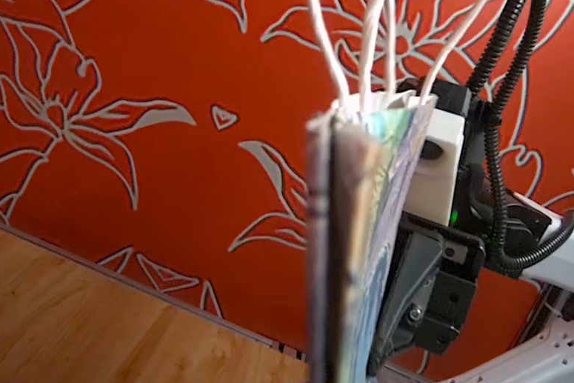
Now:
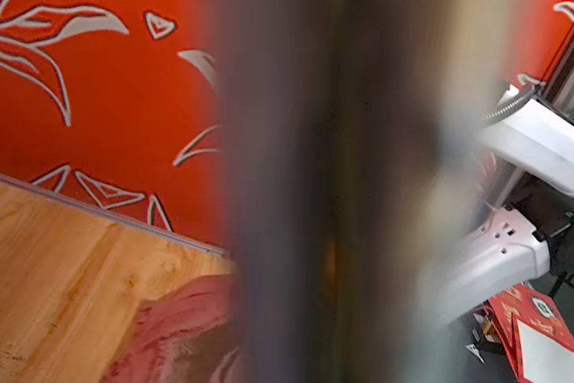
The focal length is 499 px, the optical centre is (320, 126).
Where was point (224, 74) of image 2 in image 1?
moved
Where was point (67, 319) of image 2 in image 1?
out of view
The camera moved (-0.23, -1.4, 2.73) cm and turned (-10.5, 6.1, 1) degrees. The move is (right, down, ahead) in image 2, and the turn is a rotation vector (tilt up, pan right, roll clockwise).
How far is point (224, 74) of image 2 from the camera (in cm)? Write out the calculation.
In image 1: it moved, so can't triangulate
Estimated depth ≈ 8.2 cm
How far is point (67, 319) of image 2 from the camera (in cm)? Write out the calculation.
In image 1: out of view, so can't triangulate
Estimated depth ≈ 57.2 cm
